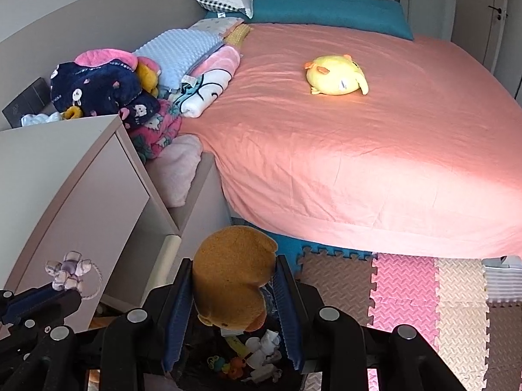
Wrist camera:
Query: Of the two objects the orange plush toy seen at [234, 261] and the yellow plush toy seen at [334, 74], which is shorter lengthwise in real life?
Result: The orange plush toy
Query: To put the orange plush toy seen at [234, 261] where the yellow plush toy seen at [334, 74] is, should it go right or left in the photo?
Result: Right
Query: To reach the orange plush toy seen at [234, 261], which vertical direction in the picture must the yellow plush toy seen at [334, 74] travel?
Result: Down
